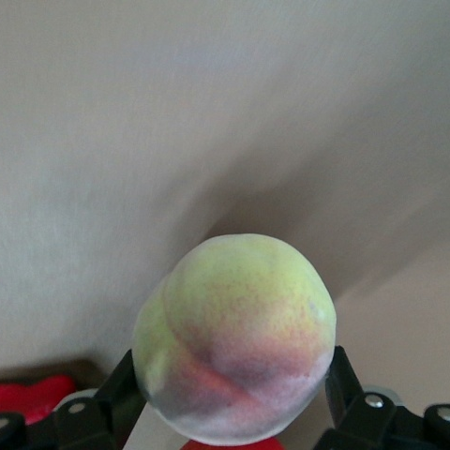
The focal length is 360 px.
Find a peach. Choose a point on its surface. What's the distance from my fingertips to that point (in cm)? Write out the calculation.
Where the fingertips would meet: pixel (236, 358), depth ~ 16.4 cm
Peach: pixel (233, 335), depth ~ 12.0 cm
Ahead = object depth - fingertip depth = 12.0 - 16.4 = -4.4 cm
Right of the fingertips ~ 0.2 cm
Down from the fingertips ~ -2.4 cm
Total distance = sqrt(ahead**2 + right**2 + down**2) = sqrt((-4.4)**2 + 0.2**2 + (-2.4)**2) = 5.0 cm
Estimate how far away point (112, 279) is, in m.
0.180
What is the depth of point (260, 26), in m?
0.146
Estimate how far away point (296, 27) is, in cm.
14.6
